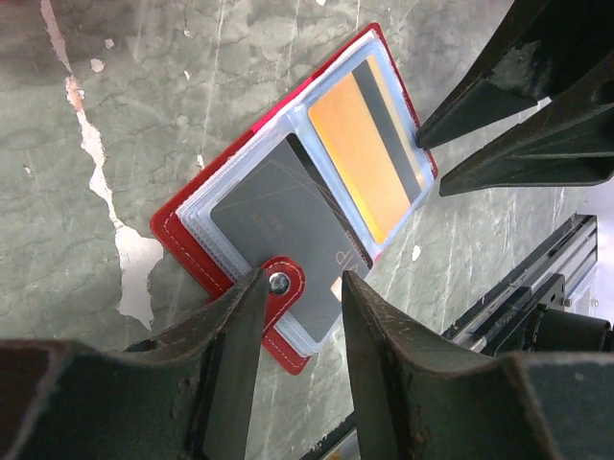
<question>distance from camera to the point at (402, 189), in cm? Round it.</question>
<answer>22 centimeters.</answer>
<question>What depth does the camera see the point at (212, 129) at, in cm? Round it.</question>
<answer>15 centimeters.</answer>
<question>Quick one: the point at (367, 333) or the point at (342, 138), which is farther out from the camera?</question>
<answer>The point at (342, 138).</answer>
<question>Which lies at the greater depth: the point at (81, 95) or the point at (347, 167)?</question>
<answer>The point at (347, 167).</answer>
<question>What's the camera's distance to the point at (463, 95), in cm? Round it.</question>
<answer>19 centimeters.</answer>
